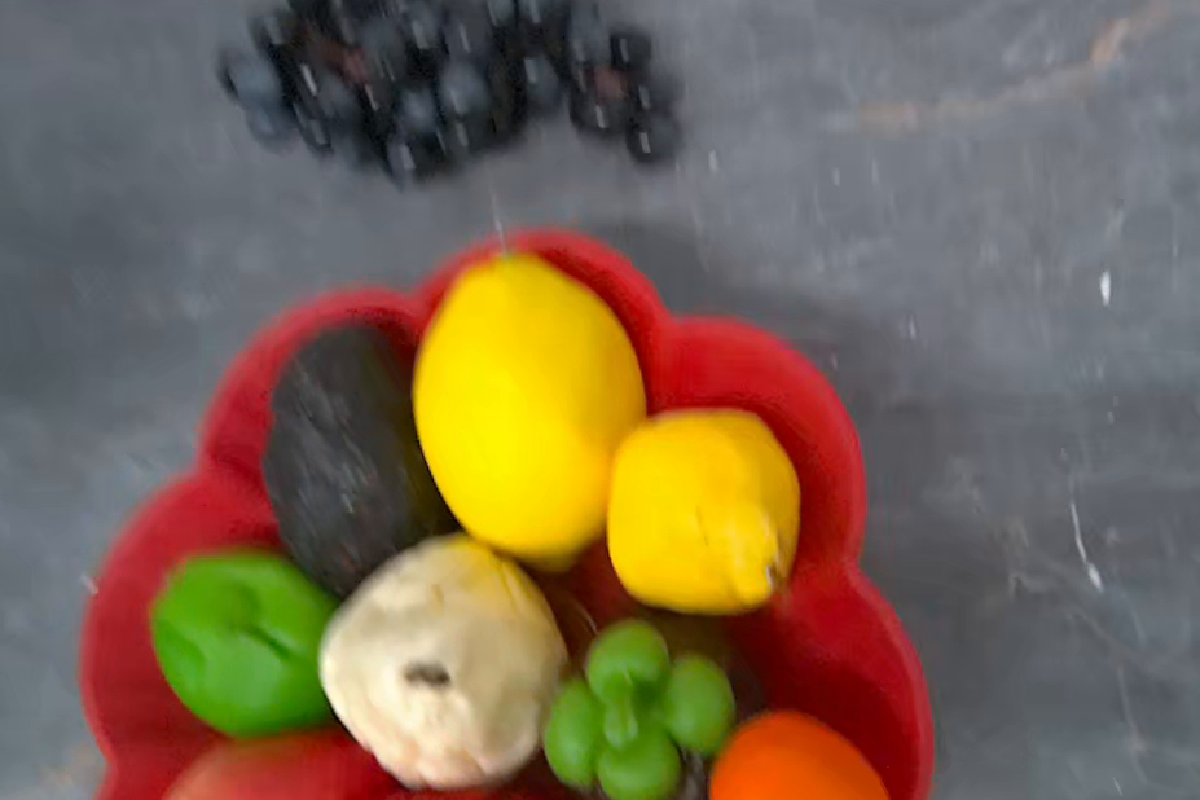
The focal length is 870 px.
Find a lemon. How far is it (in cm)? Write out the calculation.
Location: (526, 390)
Edge pixels: (474, 536), (570, 279)
Span in the image = sqrt((570 - 474)^2 + (536 - 279)^2) = 274 px
True span ≈ 7.5 cm
Depth = focal length * true span / span in the image = 870 * 7.5 / 274 = 23.8 cm
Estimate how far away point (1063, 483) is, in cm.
27.5
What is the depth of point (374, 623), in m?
0.227
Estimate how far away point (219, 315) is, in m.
0.359
